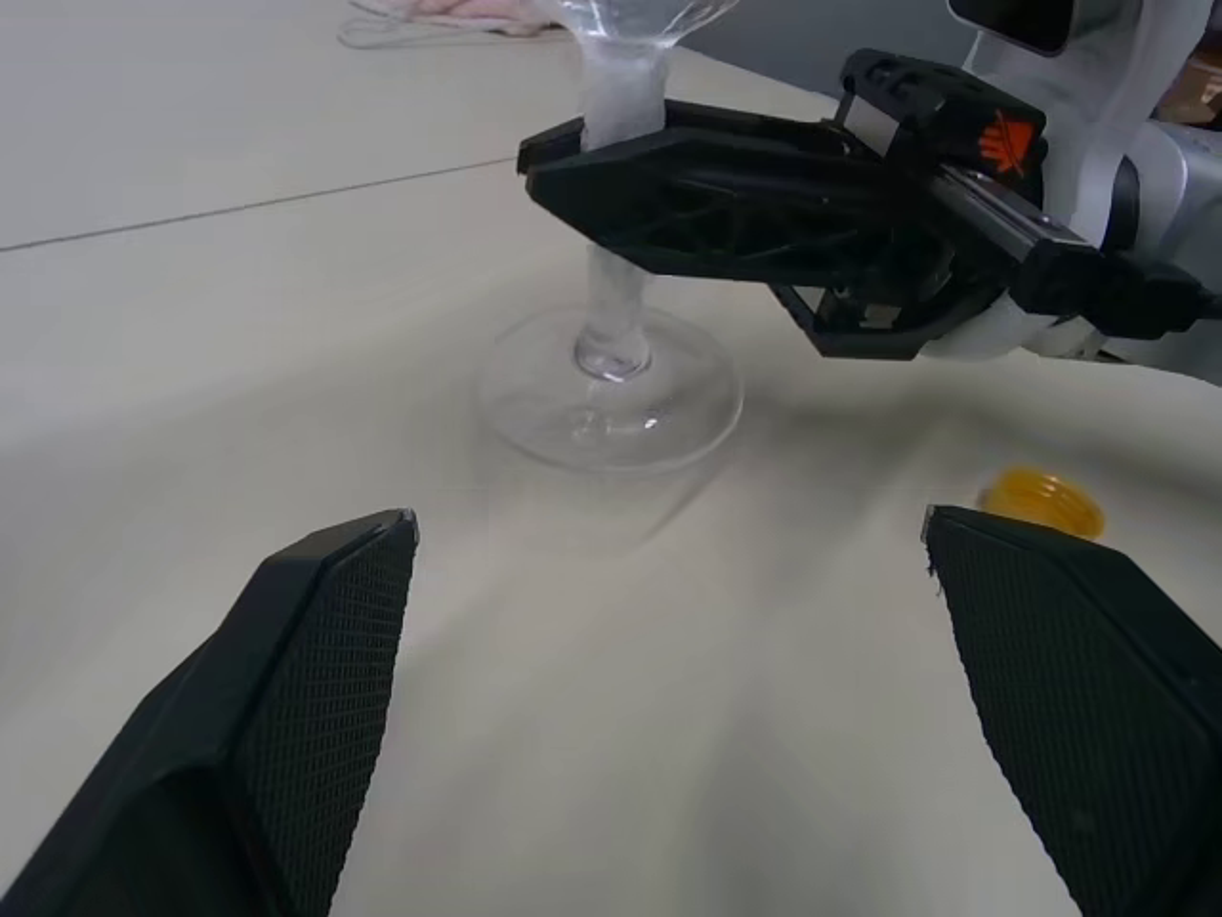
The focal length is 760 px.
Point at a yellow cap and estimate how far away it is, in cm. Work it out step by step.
Pixel: (1028, 495)
Opposite edges: (994, 486), (1103, 515)
Span in pixels = √((1103 − 994)² + (515 − 486)²) = 113 px
Real span ≈ 3.6 cm
Depth = focal length × real span / span in pixels = 760 × 3.6 / 113 = 24.2 cm
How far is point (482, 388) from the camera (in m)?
0.25
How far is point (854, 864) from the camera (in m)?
0.15
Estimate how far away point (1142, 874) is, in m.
0.06
